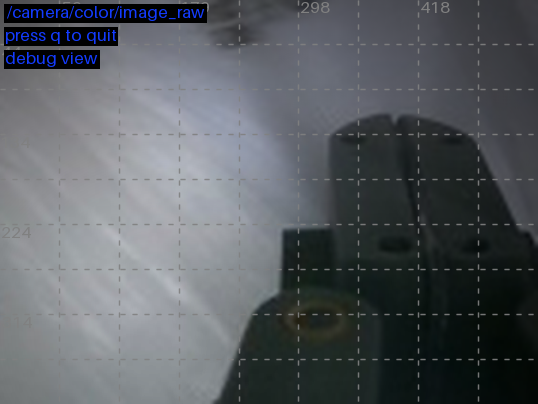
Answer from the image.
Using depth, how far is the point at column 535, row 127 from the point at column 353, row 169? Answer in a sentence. The distance of the point at column 535, row 127 from the point at column 353, row 169 is about 51 millimeters.
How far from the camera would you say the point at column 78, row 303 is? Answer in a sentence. Measured from the camera, the point at column 78, row 303 is 126 millimeters away.
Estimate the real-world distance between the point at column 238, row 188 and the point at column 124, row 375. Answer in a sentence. The distance from the point at column 238, row 188 to the point at column 124, row 375 is 33 millimeters.
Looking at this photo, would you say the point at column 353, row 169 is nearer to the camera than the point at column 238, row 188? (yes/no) yes
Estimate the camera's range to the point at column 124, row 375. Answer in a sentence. The estimated depth of the point at column 124, row 375 from the camera is 129 millimeters.
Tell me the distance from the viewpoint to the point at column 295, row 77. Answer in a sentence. The distance between the lens and the point at column 295, row 77 is 125 millimeters.
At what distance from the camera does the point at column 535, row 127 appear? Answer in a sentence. From the look of it, the point at column 535, row 127 is 134 millimeters from the camera.
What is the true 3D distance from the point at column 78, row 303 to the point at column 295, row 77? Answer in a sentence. The point at column 78, row 303 and the point at column 295, row 77 sit about 47 millimeters from each other.
